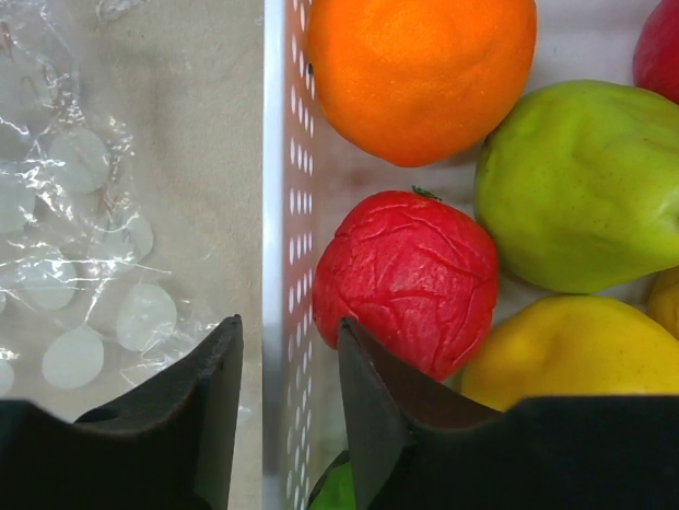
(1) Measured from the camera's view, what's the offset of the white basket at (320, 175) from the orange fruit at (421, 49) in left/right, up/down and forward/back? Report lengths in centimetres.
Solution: 2.4 left, 2.3 down, 7.2 forward
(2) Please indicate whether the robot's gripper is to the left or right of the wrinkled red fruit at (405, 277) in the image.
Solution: left
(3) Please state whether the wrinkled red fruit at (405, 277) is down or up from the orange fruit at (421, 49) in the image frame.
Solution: down
